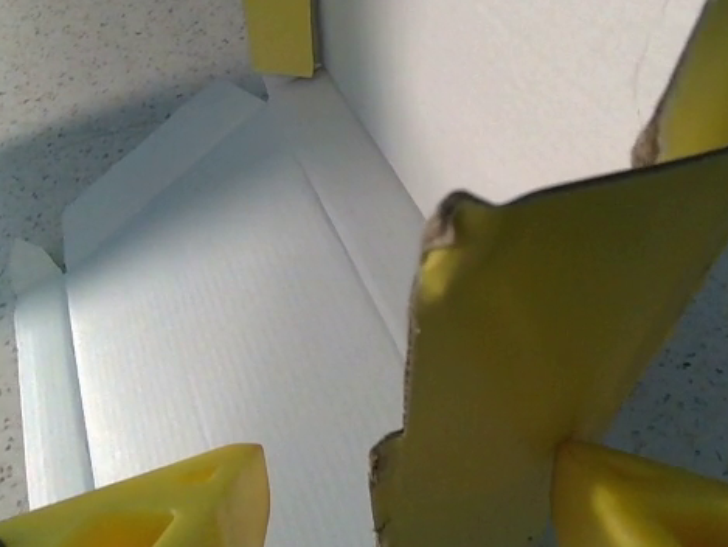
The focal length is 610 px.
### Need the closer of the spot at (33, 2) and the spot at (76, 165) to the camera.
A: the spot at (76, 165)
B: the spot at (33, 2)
A: the spot at (76, 165)

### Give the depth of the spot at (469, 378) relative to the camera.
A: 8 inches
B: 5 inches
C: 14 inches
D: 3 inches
D: 3 inches

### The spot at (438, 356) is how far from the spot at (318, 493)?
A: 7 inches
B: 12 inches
A: 7 inches

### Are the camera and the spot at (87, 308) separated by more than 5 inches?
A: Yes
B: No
A: Yes

